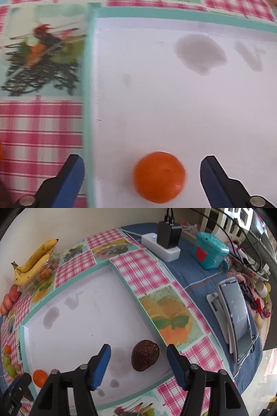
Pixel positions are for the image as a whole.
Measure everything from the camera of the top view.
Tell me if the orange located at (159, 177) would slide into a 21 millimeters opening without touching the sides. Answer: no
How far from the camera would you say the orange located at (159, 177) is (mm)? Leave out the unit. Answer: 140
